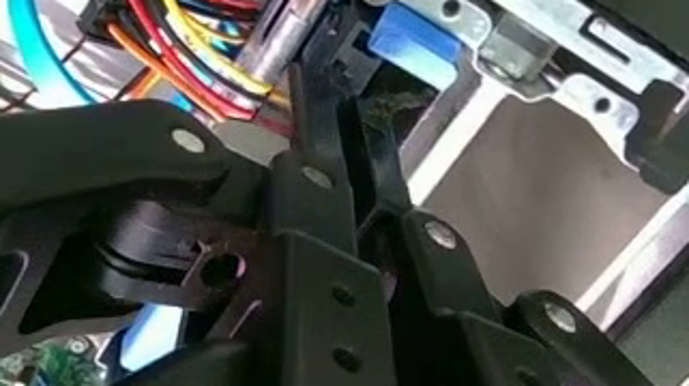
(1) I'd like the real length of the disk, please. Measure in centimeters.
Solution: 1.7
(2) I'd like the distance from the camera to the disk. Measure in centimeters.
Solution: 15.5
